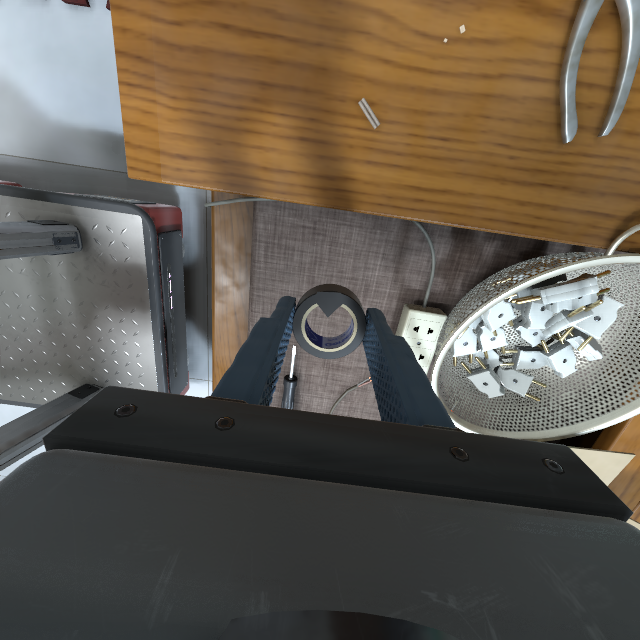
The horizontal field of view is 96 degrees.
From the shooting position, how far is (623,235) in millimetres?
200

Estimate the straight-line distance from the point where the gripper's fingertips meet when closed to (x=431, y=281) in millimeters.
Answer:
185

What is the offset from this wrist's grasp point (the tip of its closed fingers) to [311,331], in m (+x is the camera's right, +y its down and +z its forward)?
(-0.013, 0.010, 0.004)

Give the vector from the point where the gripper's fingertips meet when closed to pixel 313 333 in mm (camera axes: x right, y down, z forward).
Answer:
(-12, 12, 5)

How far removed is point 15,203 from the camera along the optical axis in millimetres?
545

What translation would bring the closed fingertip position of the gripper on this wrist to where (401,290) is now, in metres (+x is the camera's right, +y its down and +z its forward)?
(0.093, -0.034, 0.141)

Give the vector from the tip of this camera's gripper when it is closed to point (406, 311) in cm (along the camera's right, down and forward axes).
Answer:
(9.7, -0.8, 13.2)

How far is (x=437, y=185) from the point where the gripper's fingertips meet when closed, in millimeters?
119

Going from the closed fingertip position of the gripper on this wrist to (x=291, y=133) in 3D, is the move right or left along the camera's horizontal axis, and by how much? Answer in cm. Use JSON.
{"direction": "left", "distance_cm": 2.6}

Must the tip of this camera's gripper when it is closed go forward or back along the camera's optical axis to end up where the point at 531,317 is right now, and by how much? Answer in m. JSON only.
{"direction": "forward", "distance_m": 0.088}

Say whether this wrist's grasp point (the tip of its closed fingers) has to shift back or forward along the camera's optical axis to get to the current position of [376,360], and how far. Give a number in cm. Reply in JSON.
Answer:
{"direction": "back", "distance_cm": 5.3}

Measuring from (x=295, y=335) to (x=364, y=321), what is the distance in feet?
0.16

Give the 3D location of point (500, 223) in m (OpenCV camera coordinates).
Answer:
(0.130, -0.070, 0.206)

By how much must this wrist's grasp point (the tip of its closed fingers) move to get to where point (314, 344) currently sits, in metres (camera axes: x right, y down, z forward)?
(-0.011, 0.019, -0.009)

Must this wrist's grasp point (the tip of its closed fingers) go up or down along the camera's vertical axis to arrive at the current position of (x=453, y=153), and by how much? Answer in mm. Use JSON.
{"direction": "up", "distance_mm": 109}

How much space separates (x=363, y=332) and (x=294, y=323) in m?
0.05

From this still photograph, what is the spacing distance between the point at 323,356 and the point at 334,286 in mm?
50

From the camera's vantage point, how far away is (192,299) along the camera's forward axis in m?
0.81

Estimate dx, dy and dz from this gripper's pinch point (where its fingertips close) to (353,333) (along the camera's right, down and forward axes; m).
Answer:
(0.016, 0.011, -0.013)

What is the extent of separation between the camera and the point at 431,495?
0.197 feet
